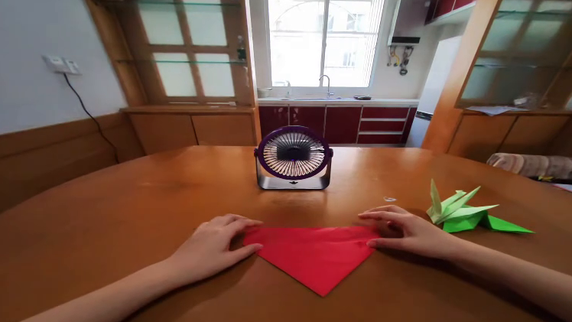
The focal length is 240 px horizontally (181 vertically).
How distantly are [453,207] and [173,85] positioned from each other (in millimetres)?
2142

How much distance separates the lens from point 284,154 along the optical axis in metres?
0.531

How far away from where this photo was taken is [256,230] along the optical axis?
382mm

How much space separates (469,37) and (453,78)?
312 mm

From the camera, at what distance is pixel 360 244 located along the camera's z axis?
0.331 meters

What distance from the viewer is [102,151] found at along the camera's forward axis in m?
1.550

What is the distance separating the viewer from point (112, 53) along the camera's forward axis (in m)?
1.772

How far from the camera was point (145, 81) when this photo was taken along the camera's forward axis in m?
2.005

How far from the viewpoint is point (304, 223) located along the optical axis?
0.431 metres

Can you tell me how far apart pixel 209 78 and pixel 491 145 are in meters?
2.234

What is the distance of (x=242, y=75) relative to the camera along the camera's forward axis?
182.3 cm

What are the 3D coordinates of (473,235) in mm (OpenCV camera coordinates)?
(304, 158, 355)

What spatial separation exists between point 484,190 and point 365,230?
0.399 metres

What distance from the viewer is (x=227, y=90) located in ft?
6.576

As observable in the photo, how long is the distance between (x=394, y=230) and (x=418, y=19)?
384.5 cm

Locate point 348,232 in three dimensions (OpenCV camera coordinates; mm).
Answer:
(100, 150, 364)

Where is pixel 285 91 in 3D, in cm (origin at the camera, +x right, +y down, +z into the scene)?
(0.7, -116.9, 341.5)

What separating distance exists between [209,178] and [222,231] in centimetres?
32.5
